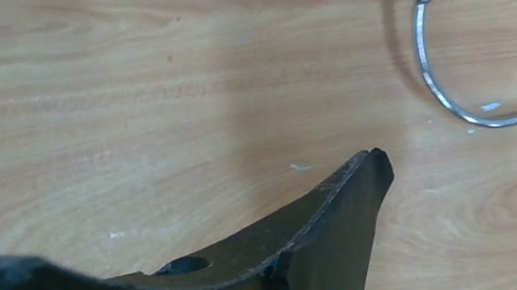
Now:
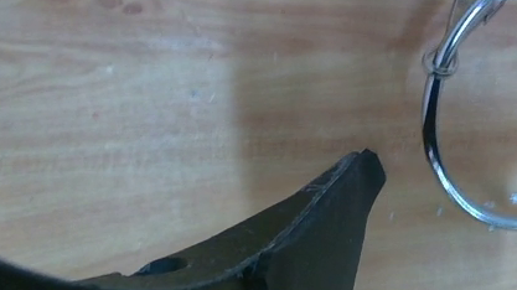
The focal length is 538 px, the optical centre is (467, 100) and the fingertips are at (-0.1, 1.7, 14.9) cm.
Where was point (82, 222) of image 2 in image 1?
[165, 141]
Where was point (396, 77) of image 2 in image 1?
[387, 19]
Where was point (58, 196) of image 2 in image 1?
[146, 121]
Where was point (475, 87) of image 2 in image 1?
[445, 24]
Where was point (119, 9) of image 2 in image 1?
out of view
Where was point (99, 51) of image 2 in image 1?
[171, 10]
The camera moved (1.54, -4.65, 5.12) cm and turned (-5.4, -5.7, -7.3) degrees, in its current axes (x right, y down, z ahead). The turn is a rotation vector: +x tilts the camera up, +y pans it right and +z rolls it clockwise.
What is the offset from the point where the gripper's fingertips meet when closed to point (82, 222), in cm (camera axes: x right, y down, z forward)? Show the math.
Match in image 1: (165, 141)
Lens distortion: small
Corrected for the turn = (165, 141) rotated by (5.4, 5.7, 7.3) degrees = (232, 56)
Parallax in y = 56 - 222 = -166 px
Pixels from centre = 56 - 100 = -44 px
Depth = (focal length × move down - pixels from centre × move ahead) / parallax = (538 × (-4.65) - (-44) × 5.12) / (-166) = (-2501.7 - (-225.28)) / (-166) = -2276.42 / (-166) = 13.7 cm
Right of the camera = (x - centre x) × depth / focal length = (82 - 467) × 13.7 / 538 = -9.8 cm
Down from the camera = (y - centre y) × depth / focal length = (222 - 100) × 13.7 / 538 = 3.1 cm
Offset = (right, down, depth) - fingertips = (-9.8, 3.1, 13.7) - (-0.1, 1.7, 14.9) = (-9.7, 1.4, -1.2) cm
Would the fingertips close on that exact spot? no
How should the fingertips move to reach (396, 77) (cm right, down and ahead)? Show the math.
Match in image 1: (387, 19)
Lens distortion: small
Corrected for the turn = (387, 19) rotated by (5.4, 5.7, 7.3) degrees = (454, -39)
Parallax in y = -39 - 77 = -116 px
Pixels from centre = -39 - 100 = -139 px
Depth = (focal length × move down - pixels from centre × move ahead) / parallax = (538 × (-4.65) - (-139) × 5.12) / (-116) = (-2501.7 - (-711.68)) / (-116) = -1790.02 / (-116) = 15.4 cm
Right of the camera = (x - centre x) × depth / focal length = (396 - 467) × 15.4 / 538 = -2.0 cm
Down from the camera = (y - centre y) × depth / focal length = (77 - 100) × 15.4 / 538 = -0.7 cm
Offset = (right, down, depth) - fingertips = (-2.0, -0.7, 15.4) - (-0.1, 1.7, 14.9) = (-1.9, -2.4, 0.5) cm
Would the fingertips close on that exact spot? no
